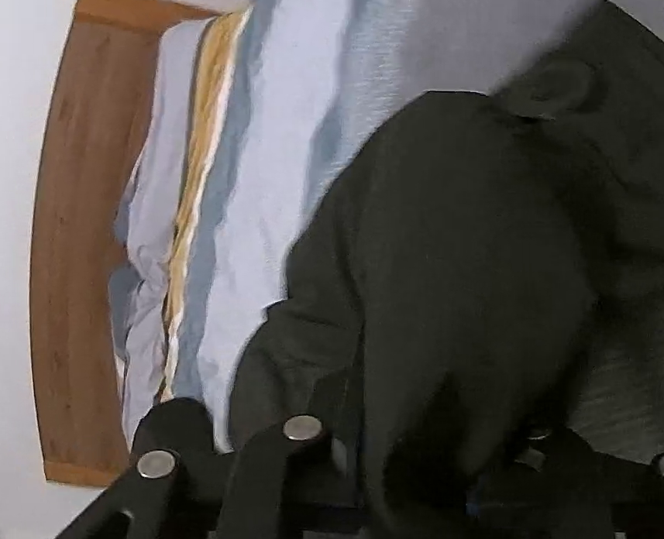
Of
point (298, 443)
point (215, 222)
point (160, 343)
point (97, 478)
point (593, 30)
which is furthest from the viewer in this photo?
point (97, 478)

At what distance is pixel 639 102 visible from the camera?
0.095 metres

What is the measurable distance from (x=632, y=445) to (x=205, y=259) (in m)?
0.739

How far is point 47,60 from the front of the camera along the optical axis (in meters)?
1.224

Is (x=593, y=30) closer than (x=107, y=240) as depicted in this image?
Yes

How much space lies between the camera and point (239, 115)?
0.669 metres

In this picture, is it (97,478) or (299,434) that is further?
(97,478)

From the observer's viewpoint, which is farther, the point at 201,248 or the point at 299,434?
the point at 201,248

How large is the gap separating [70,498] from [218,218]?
6.085 ft

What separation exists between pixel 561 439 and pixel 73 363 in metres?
1.808

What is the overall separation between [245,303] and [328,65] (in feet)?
0.826

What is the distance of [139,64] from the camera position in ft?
4.302

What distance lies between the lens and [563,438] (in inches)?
3.10

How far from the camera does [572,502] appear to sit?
62 mm

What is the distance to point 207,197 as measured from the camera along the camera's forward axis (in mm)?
816

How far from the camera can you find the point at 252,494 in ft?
0.233

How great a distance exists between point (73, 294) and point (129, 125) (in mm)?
601

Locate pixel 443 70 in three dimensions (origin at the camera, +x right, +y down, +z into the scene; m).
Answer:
(0.047, -0.087, 0.190)

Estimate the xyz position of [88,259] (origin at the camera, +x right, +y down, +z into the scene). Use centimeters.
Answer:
(-82.8, -0.9, 146.2)

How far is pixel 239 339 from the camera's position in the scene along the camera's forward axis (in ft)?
1.620

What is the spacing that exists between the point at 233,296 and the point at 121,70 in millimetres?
1144

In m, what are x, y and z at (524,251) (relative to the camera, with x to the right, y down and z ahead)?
(0.039, -0.003, 0.091)

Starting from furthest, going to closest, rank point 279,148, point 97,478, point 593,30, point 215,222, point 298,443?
point 97,478
point 215,222
point 279,148
point 593,30
point 298,443
